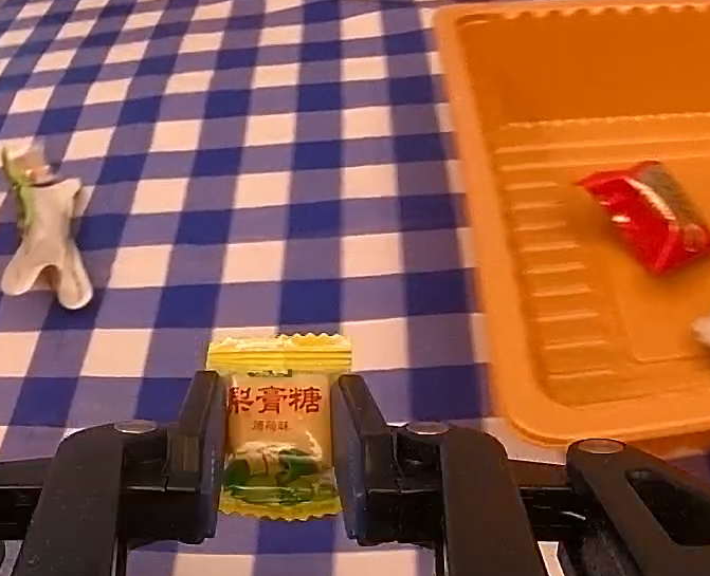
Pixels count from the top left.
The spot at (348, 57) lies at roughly 49.6cm from the camera.
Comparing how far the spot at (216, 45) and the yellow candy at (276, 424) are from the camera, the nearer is the yellow candy at (276, 424).
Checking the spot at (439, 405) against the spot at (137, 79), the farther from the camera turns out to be the spot at (137, 79).
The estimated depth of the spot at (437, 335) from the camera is 33.4cm.
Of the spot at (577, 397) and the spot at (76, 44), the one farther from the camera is the spot at (76, 44).
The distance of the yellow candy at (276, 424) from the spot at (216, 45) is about 43.9cm.
